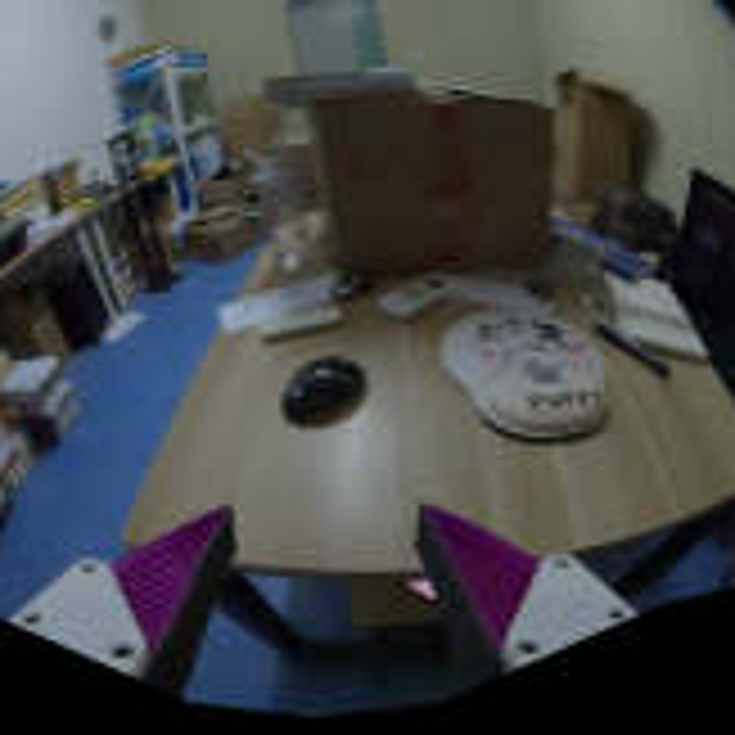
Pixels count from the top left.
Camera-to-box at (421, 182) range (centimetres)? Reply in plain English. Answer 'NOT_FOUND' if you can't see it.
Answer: Measured from the camera, the box at (421, 182) is 58.1 cm away.
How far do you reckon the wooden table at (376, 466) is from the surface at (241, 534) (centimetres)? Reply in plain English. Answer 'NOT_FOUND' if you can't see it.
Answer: A straight line from the wooden table at (376, 466) to the surface at (241, 534) would be 14.3 cm long.
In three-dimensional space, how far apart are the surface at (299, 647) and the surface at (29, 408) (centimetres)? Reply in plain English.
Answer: Going straight from the surface at (299, 647) to the surface at (29, 408) covers 148.9 cm.
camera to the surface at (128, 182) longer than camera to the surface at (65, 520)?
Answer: Yes.
